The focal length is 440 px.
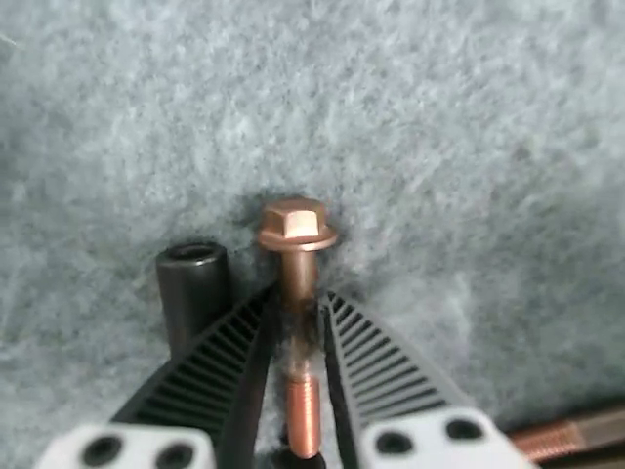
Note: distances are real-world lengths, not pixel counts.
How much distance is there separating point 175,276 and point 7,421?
90 mm

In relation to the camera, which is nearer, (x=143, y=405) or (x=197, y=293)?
(x=143, y=405)

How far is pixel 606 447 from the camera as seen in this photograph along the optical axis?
0.12 metres

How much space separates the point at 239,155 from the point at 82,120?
41 millimetres

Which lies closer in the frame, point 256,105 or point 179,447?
point 179,447

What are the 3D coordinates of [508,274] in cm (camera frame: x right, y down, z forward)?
(5.0, 1.0, 11.3)

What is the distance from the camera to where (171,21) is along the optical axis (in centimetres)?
10.4

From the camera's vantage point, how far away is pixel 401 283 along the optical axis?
11.6cm

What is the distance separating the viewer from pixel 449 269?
11.4 centimetres

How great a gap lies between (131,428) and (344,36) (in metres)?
0.09

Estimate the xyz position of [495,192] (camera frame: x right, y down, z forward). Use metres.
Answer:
(0.045, -0.010, 0.107)

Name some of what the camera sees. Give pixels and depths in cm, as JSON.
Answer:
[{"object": "grey carpet", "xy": [470, 147], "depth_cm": 10.5}, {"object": "loose sleeve", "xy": [194, 286], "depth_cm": 10.4}, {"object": "copper bolt", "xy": [296, 232], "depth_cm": 9.7}]

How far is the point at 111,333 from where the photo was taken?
0.13 m

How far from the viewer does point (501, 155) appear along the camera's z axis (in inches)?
4.13

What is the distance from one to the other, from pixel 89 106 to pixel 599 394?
153 millimetres

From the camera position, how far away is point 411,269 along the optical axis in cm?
11.5

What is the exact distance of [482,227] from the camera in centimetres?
11.0
